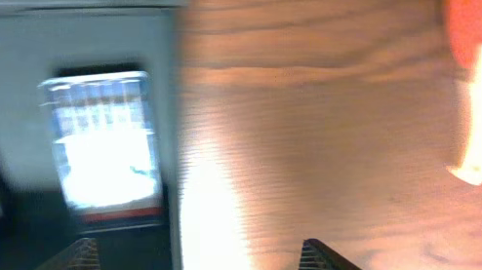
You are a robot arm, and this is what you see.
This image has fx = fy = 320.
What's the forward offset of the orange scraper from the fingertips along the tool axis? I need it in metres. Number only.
0.190

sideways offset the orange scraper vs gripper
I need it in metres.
right 0.211

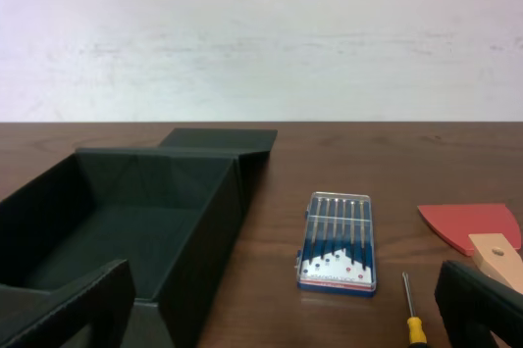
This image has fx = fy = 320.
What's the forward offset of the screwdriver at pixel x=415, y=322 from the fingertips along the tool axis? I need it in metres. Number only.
0.103

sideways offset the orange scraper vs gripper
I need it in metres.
right 0.202

